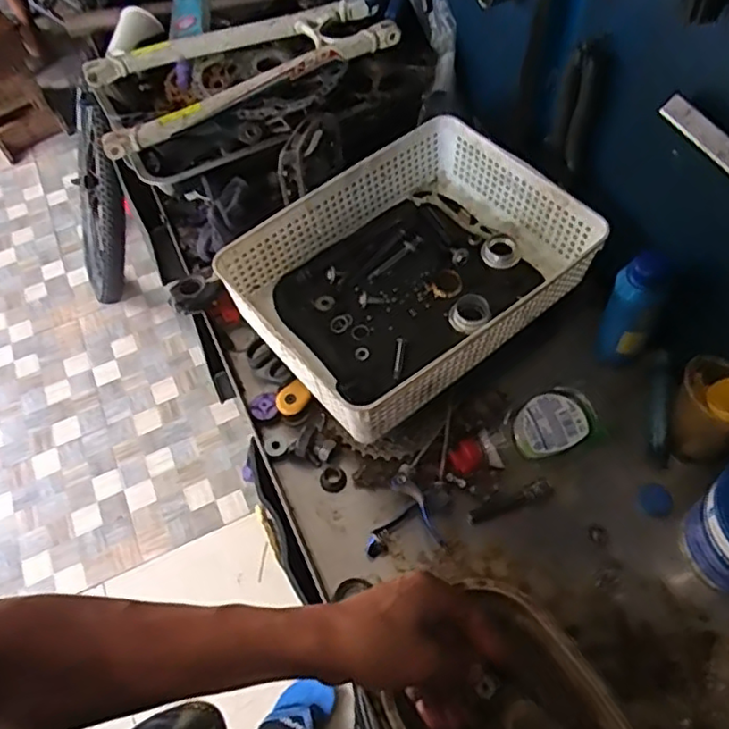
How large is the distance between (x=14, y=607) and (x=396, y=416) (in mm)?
332

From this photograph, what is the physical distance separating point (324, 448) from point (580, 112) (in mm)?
413

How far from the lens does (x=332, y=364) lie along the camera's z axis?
0.636m

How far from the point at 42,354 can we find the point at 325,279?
135.7 cm

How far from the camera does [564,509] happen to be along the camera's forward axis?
595 millimetres

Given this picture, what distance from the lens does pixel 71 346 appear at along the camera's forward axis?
1.758 m

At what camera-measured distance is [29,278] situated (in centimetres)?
190.5

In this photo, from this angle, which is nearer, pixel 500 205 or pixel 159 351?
pixel 500 205

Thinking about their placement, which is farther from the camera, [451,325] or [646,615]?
[451,325]

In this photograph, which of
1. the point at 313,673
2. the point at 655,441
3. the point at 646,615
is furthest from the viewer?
the point at 655,441

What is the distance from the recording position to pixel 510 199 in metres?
0.703

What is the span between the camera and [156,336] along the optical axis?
1.776 meters

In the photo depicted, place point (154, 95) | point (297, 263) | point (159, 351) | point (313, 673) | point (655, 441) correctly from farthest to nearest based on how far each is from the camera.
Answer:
point (159, 351) → point (154, 95) → point (297, 263) → point (655, 441) → point (313, 673)

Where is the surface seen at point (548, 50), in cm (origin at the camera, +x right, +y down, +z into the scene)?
(18.4, -31.4, 62.4)

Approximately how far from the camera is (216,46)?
2.662 feet

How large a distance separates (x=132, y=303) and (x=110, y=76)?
1.116 m

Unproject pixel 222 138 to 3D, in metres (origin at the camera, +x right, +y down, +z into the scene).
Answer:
(-0.171, -0.271, 0.750)

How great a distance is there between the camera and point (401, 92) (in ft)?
2.584

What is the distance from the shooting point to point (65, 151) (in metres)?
2.160

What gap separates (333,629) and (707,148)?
17.43 inches

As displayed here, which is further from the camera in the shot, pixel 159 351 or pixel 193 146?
pixel 159 351

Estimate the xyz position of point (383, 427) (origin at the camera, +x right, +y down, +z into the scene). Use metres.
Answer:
(0.018, 0.059, 0.582)

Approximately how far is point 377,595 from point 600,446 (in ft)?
1.034
